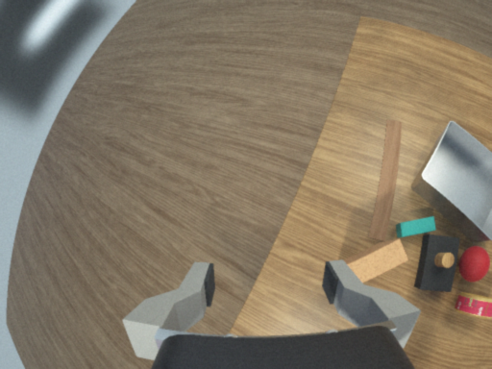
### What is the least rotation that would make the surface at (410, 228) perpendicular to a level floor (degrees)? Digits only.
90

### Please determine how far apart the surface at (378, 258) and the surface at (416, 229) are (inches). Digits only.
6

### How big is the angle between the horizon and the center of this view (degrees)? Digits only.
64

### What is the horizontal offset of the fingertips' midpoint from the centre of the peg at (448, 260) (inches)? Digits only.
9

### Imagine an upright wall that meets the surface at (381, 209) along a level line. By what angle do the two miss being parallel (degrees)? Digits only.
90

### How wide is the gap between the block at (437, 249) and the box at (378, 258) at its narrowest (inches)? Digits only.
3

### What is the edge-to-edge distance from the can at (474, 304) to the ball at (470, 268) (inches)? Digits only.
1

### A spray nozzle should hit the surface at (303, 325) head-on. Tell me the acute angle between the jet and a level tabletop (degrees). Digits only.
90

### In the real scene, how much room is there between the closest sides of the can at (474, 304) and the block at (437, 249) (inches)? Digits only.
1

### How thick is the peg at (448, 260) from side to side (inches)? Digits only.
1

